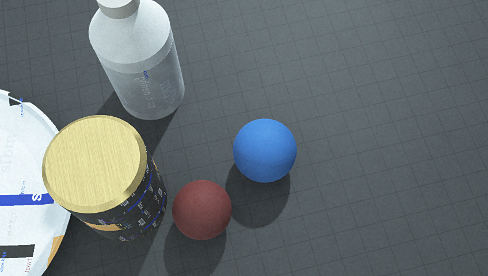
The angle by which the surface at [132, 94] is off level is 90°.
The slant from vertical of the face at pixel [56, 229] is 61°.
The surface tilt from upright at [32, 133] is 70°.
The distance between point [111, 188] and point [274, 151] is 5.4 in.
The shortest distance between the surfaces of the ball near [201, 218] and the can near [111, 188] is 0.4 in.
